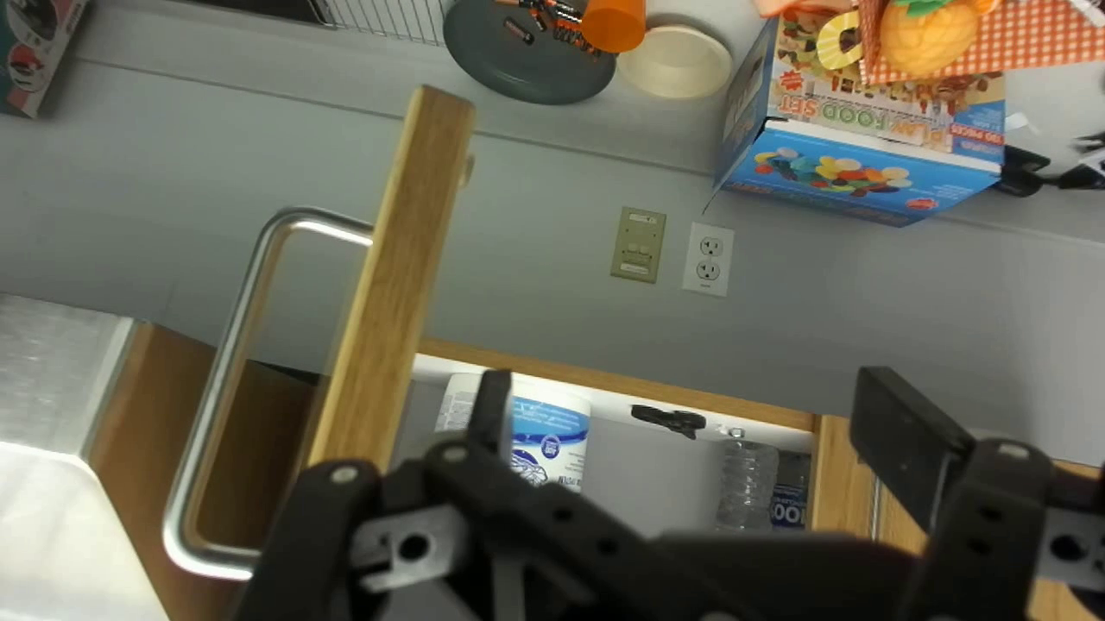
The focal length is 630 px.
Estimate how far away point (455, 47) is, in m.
0.946
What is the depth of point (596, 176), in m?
1.034
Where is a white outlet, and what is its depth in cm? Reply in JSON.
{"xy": [708, 260], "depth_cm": 99.1}
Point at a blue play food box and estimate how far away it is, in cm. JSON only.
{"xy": [863, 173], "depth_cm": 79.4}
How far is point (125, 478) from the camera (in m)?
0.350
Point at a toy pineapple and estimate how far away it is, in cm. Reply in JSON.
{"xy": [928, 39], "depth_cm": 65.4}
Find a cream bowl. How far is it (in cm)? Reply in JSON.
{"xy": [673, 62], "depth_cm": 92.2}
